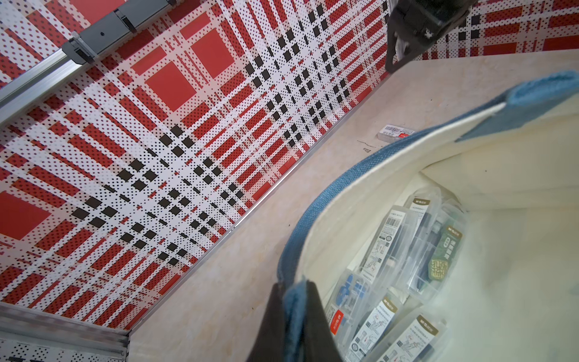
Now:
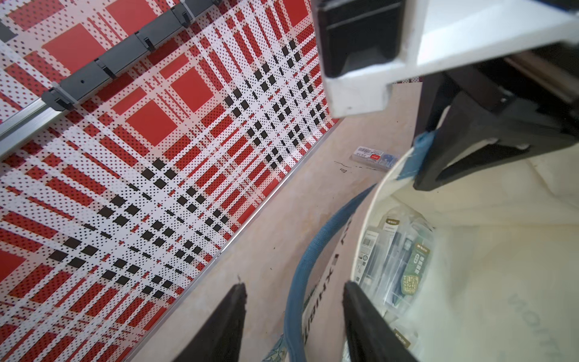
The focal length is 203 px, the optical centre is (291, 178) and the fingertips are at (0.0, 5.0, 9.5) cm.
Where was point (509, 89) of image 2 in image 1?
out of view
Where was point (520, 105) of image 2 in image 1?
out of view
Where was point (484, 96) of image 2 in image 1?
out of view
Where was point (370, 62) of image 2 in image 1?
out of view
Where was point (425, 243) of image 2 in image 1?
[457, 227]
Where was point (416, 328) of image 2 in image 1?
[444, 316]
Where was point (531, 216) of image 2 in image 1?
out of view
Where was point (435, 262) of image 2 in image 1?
[468, 248]
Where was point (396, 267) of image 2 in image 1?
[424, 250]
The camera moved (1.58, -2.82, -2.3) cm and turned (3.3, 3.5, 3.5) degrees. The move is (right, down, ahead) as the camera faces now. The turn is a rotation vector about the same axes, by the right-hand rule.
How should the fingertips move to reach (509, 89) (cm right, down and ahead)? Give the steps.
Match in image 1: out of view, so can't triangulate
Estimated depth ≈ 8.6 cm
Right of the camera ≈ 9.3 cm
Down from the camera ≈ -3.6 cm
From the fingertips = (right, down, depth) - fingertips = (9.3, -3.6, 8.6) - (0.0, 5.0, 9.5) = (9.3, -8.6, -0.9) cm
Is that point where the fingertips would close? no
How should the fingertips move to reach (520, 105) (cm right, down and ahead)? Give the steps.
Match in image 1: out of view, so can't triangulate
Estimated depth ≈ 8.4 cm
Right of the camera = (x - centre x) * depth / focal length = (520 - 291) * 8.4 / 203 = 9.5 cm
Down from the camera = (y - centre y) * depth / focal length = (105 - 178) * 8.4 / 203 = -3.0 cm
From the fingertips = (right, down, depth) - fingertips = (9.5, -3.0, 8.4) - (0.0, 5.0, 9.5) = (9.5, -8.0, -1.1) cm
Is that point where the fingertips would close? no
